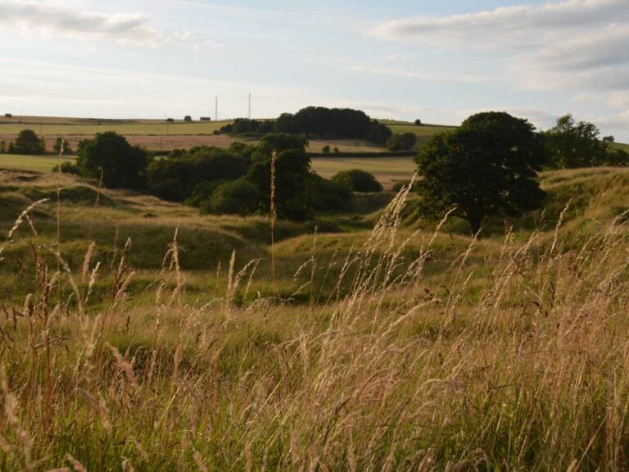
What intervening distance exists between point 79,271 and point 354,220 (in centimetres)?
3254

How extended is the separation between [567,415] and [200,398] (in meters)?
1.86

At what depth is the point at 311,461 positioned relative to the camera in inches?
85.7

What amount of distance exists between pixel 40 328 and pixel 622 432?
334 cm

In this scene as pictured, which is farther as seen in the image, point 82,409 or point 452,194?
point 452,194

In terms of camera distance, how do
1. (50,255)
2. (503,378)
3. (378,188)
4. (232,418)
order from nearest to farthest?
(232,418) < (503,378) < (50,255) < (378,188)

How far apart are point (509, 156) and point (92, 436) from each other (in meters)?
39.8

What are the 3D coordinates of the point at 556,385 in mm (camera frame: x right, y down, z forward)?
(1244, 769, 3220)

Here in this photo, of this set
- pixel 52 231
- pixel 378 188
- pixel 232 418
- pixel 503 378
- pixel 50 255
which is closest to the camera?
pixel 232 418

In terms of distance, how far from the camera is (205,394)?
3708mm

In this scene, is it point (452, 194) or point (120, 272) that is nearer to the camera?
point (120, 272)

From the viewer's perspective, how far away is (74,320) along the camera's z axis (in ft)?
31.8

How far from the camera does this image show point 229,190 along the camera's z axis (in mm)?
58962

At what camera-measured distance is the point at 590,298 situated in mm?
3962

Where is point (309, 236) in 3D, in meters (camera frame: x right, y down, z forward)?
(-0.23, 0.02, 34.42)

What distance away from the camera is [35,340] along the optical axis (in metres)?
2.91

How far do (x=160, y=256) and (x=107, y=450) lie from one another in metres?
27.0

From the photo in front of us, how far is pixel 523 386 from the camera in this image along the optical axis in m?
3.34

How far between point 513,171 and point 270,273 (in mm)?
20808

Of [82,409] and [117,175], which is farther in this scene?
[117,175]

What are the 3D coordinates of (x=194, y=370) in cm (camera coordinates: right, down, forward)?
(-115, 129, 623)

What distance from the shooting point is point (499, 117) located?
140ft

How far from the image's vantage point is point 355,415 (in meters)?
2.61
